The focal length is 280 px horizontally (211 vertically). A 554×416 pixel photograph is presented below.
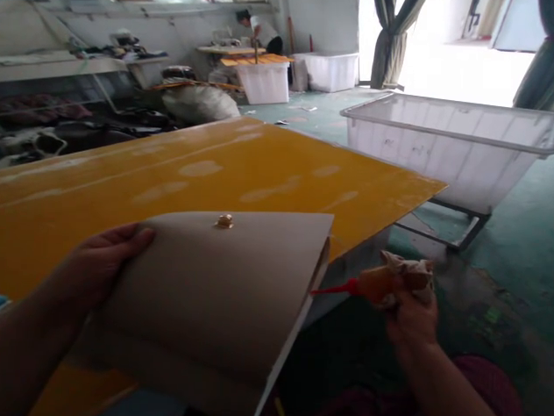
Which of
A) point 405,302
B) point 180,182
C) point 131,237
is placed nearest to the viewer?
point 131,237

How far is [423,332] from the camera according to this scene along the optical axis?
13.24 inches

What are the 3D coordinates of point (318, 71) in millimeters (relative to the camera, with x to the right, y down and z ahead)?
(664, -2888, 4075)

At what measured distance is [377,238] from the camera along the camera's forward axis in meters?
0.911

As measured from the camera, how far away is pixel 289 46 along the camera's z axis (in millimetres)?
5180

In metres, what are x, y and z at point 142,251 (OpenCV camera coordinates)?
(-0.135, 0.057, 0.327)

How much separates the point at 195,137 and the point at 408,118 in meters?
0.999

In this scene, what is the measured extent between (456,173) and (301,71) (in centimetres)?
427.0

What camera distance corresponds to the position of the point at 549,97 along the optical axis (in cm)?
244.4

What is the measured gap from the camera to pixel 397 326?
362mm

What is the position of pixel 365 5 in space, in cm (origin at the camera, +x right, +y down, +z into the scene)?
(131.4, -405.1, 359.7)

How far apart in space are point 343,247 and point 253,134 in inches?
29.70

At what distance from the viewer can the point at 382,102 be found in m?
1.286

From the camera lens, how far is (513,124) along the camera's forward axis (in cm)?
99.1

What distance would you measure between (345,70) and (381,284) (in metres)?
5.003

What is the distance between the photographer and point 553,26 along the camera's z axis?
200.5cm

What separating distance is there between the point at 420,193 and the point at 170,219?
543 millimetres

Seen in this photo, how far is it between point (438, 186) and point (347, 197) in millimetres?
238

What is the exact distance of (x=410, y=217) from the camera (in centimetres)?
147.4

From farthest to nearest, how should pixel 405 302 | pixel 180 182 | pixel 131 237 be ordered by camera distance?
pixel 180 182, pixel 405 302, pixel 131 237

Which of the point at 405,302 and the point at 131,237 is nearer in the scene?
the point at 131,237
